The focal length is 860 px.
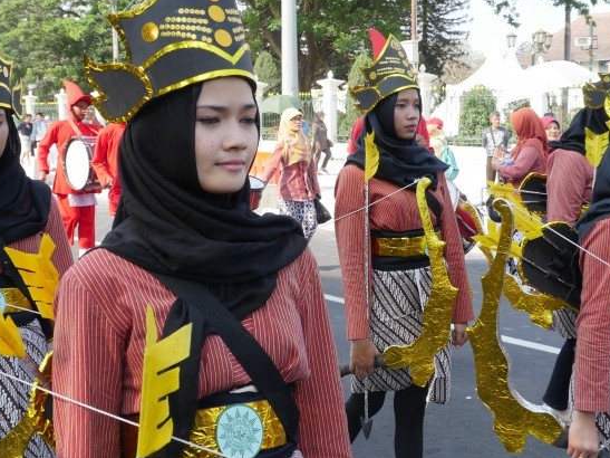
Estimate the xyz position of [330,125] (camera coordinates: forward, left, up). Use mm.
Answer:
(24229, -723, 2908)

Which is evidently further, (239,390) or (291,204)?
(291,204)

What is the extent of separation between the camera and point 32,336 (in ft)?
9.68

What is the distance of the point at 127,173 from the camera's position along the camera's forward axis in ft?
5.48

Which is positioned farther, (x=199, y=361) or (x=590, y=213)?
(x=590, y=213)

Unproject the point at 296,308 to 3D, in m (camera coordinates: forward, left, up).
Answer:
(1.81, 0.02, -0.17)

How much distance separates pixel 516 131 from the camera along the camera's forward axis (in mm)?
7990

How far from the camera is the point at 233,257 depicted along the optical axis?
5.37 feet

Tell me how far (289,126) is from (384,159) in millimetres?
5464

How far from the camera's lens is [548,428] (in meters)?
2.92

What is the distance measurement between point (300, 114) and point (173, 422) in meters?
7.99

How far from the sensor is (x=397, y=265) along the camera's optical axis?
3910mm

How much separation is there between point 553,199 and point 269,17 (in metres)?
28.9

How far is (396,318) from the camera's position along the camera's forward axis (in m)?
3.90

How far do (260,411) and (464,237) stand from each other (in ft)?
13.7

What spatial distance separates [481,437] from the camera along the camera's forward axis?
16.3 feet

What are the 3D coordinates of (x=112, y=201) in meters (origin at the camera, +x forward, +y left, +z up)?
(9.01, 2.03, 0.29)

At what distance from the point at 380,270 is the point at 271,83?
2883 cm

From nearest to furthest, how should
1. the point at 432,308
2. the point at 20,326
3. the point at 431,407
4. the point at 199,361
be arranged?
the point at 199,361 < the point at 20,326 < the point at 432,308 < the point at 431,407

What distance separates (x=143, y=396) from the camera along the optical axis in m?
1.38

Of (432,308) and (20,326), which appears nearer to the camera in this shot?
(20,326)

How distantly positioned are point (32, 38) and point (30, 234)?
150 ft

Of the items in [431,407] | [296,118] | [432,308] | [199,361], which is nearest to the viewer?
[199,361]
